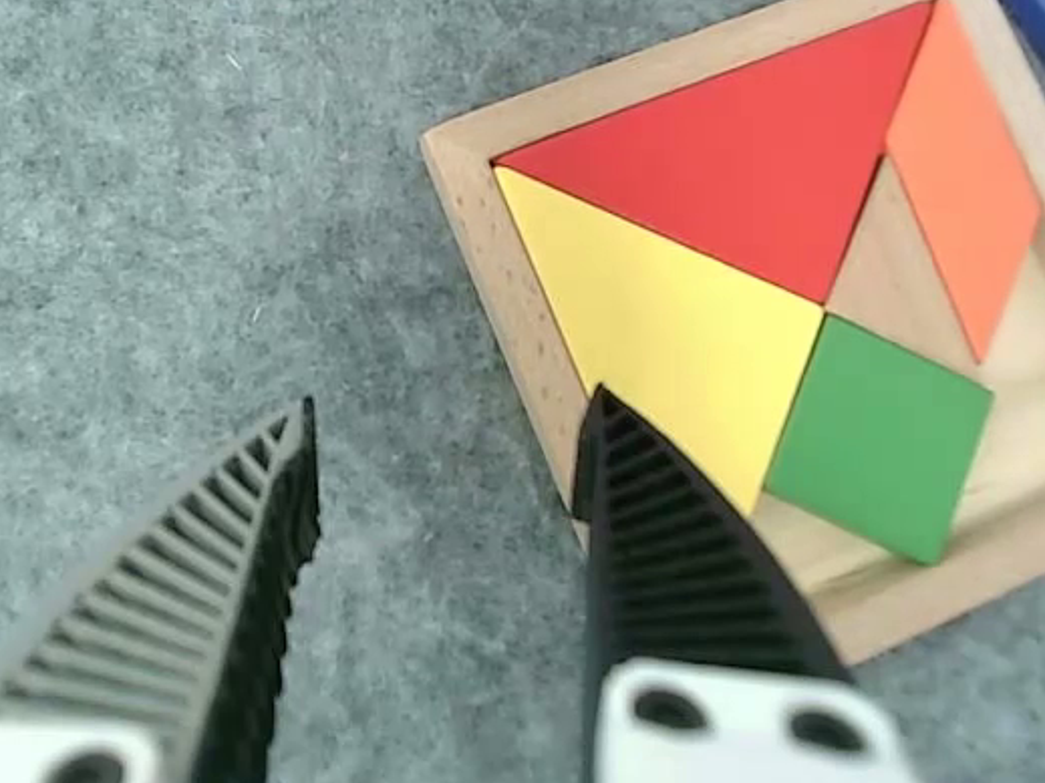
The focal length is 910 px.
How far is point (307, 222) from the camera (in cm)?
16.6
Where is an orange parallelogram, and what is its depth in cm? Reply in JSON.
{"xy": [959, 168], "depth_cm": 16.8}
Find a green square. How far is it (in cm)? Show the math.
Position in the image: (882, 429)
Endpoints: (844, 528), (916, 355)
Size in pixels = √((916 − 844)² + (528 − 355)²) = 187 px
Actual size ≈ 3.3 cm
Distance from the camera = focal length × actual size ÷ size in pixels = 910 × 3.3 ÷ 187 = 16.1 cm
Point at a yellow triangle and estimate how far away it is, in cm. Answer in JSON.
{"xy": [659, 331], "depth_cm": 16.1}
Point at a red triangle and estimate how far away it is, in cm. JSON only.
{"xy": [741, 151], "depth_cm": 16.6}
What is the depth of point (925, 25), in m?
0.171
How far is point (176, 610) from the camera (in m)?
0.088
